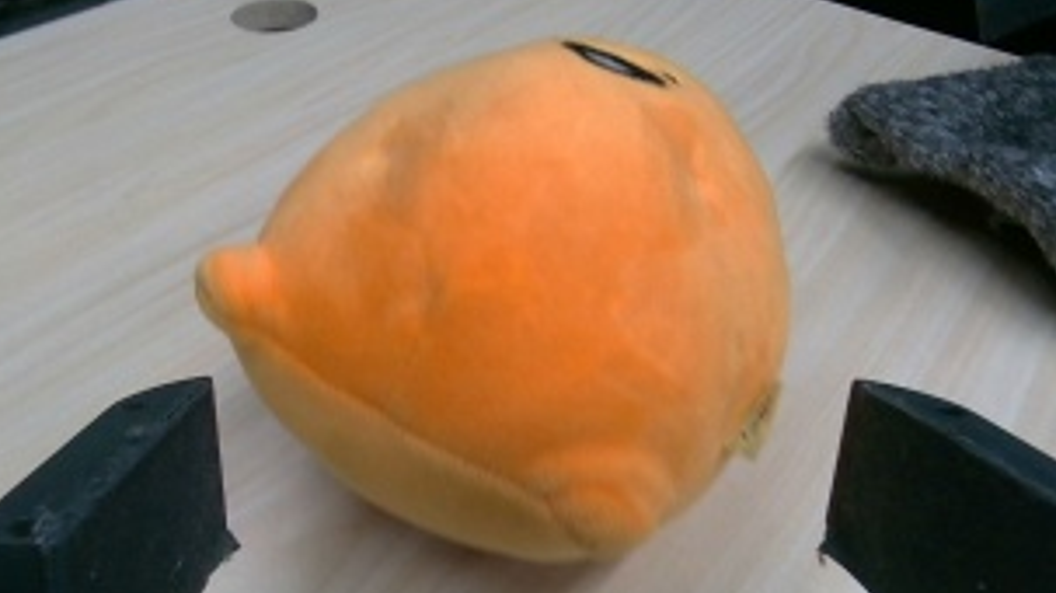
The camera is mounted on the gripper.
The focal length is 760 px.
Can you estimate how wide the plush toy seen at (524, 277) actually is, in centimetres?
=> 12.2
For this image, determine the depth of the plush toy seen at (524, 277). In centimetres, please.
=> 14.0
